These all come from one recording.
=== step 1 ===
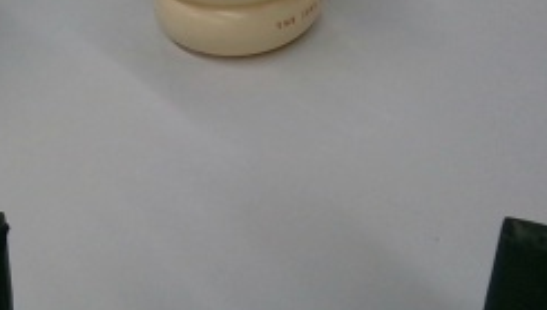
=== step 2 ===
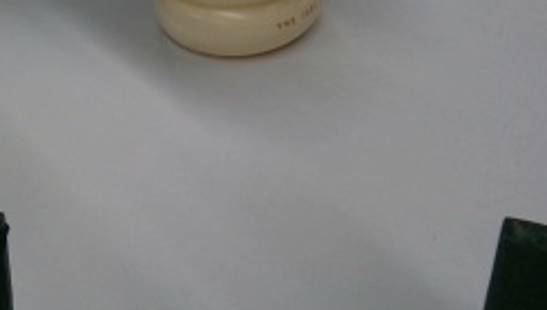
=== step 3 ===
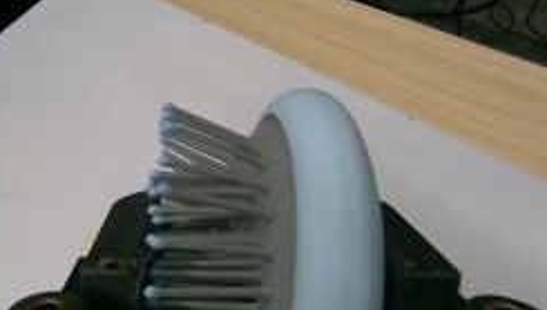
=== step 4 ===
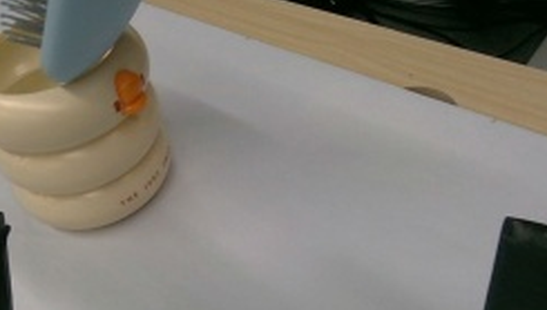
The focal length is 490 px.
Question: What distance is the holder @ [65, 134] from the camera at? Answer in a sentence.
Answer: Measured from the camera, the holder @ [65, 134] is 22.5 cm away.

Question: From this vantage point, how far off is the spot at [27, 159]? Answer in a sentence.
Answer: From the lens, the spot at [27, 159] is about 23.5 cm away.

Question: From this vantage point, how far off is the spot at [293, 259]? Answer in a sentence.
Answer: Relative to the camera, the spot at [293, 259] sits at a depth of 26.3 cm.

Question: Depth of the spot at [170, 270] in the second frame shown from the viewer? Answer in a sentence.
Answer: The estimated depth of the spot at [170, 270] in the second frame shown from the camera is 19.1 cm.

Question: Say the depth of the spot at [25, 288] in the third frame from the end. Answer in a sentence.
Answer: The camera depth at the spot at [25, 288] in the third frame from the end is 18.3 cm.

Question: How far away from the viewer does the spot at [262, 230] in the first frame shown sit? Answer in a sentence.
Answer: Looking through the camera, the spot at [262, 230] in the first frame shown is about 20.3 cm away.

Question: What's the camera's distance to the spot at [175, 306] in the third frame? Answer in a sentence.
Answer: From where the picture was taken, the spot at [175, 306] in the third frame is about 7.6 cm away.

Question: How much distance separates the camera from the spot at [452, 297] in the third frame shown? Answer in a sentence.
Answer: From the lens, the spot at [452, 297] in the third frame shown is about 7.6 cm away.

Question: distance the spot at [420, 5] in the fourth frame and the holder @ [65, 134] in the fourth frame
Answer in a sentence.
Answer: The actual distance between the spot at [420, 5] in the fourth frame and the holder @ [65, 134] in the fourth frame is close to 173.4 cm.

